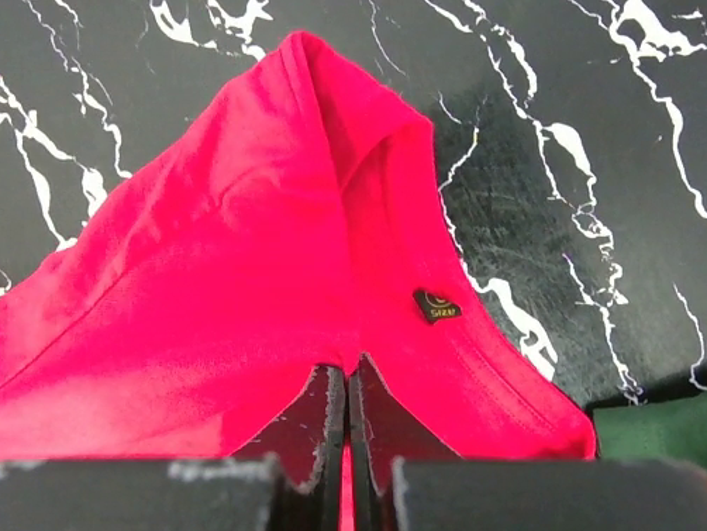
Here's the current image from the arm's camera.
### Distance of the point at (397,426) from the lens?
I'd say 92 millimeters.

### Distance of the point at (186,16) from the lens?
I'd say 268 millimeters.

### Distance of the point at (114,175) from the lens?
I'd say 271 millimeters.

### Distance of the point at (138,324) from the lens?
I'd say 196 millimeters.

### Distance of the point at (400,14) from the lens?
I'd say 255 millimeters.

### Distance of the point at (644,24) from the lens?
I'd say 242 millimeters.

